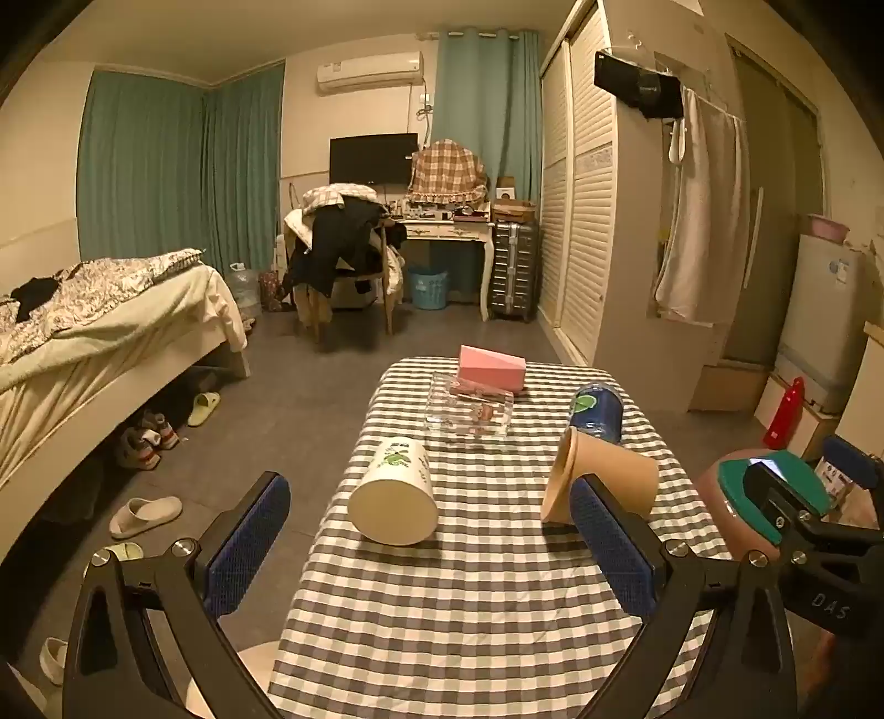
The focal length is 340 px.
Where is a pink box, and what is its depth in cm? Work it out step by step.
Pixel: (489, 368)
Edges: (459, 362), (524, 377)
Size in pixels = √((524 - 459)² + (377 - 362)²) = 67 px
Actual size ≈ 9.7 cm
Depth = focal length · actual size / size in pixels = 340 · 9.7 / 67 = 49.2 cm
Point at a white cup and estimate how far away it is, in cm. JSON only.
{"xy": [391, 505], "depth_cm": 24.7}
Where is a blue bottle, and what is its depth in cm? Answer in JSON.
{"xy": [596, 408], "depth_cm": 33.7}
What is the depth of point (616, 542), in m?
0.074
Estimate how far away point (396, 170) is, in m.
2.357
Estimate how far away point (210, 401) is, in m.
1.321
